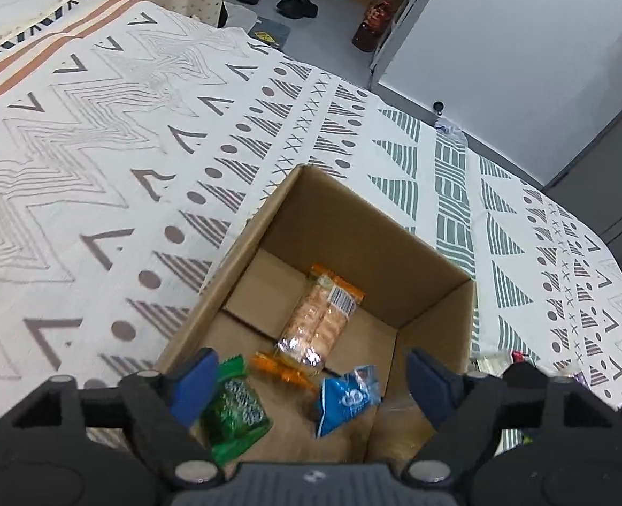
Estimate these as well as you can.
Give the pixel coordinates of a square cardboard box.
<431, 301>
From the camera's point of view, is point <315, 234> or point <563, 303> farther away?
point <563, 303>
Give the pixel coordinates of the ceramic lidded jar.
This image doesn't seem to have a ceramic lidded jar in it.
